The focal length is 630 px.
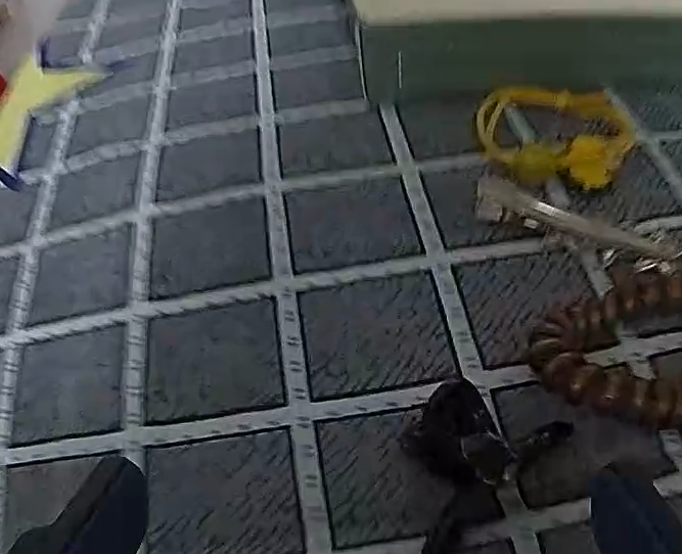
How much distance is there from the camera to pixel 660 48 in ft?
0.672

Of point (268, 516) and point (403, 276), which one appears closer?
point (268, 516)

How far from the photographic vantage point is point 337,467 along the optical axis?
0.141 m

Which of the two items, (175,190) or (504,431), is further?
(175,190)

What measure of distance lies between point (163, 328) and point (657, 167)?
16.7 cm

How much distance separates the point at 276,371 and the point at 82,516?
0.077 m

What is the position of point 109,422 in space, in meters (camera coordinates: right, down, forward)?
(-0.060, 0.038, 0.154)

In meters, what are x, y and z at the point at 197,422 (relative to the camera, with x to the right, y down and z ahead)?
(-0.036, 0.036, 0.151)

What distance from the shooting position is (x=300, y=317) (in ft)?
0.553

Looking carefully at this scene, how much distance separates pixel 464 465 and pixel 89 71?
243mm

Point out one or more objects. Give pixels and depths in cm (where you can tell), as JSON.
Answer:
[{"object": "small black hair clip", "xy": [465, 448], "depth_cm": 12.5}, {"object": "yellow cord bracelet", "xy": [552, 132]}, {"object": "brown bead bracelet", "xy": [644, 345]}, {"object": "tabletop", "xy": [216, 311], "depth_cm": 17.3}]

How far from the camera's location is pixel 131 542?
0.322 feet

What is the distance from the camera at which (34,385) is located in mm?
163

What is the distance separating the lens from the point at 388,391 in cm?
15.2

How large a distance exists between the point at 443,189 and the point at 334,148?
4.1cm

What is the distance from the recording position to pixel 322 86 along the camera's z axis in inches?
9.29

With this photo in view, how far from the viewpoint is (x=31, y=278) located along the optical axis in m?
0.189

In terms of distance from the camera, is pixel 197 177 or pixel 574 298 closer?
pixel 574 298
